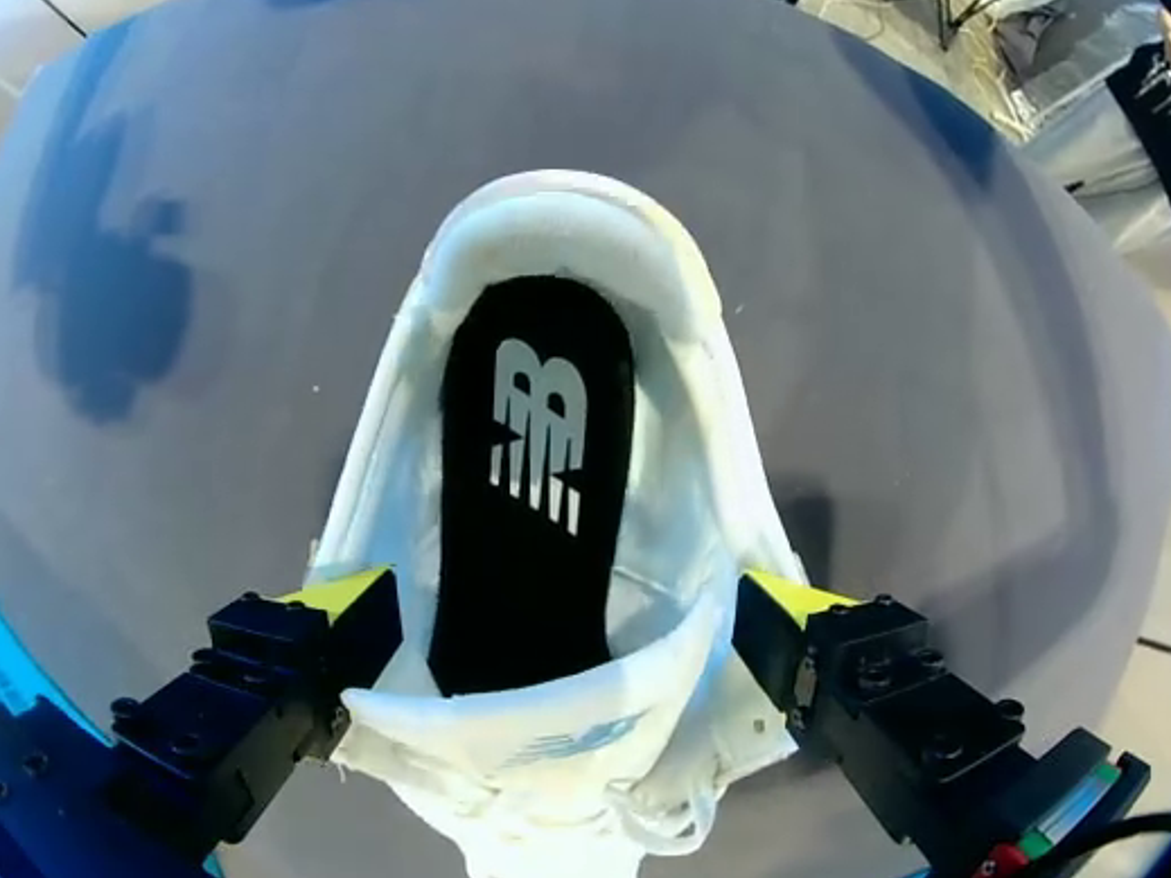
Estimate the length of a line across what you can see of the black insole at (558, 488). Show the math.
Actual size: about 5.7 cm
Edges: (443, 484), (626, 491)
Size in pixels = sqrt((626 - 443)^2 + (491 - 484)^2) = 183 px
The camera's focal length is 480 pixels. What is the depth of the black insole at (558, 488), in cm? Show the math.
Distance from the camera = focal length * actual size / size in pixels = 480 * 5.7 / 183 = 15.0 cm
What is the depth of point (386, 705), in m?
0.066
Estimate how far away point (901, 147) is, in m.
0.202
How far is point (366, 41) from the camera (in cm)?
19.7
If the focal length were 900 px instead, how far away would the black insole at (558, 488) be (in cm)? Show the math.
Distance from the camera = focal length * actual size / size in pixels = 900 * 5.7 / 183 = 28.0 cm
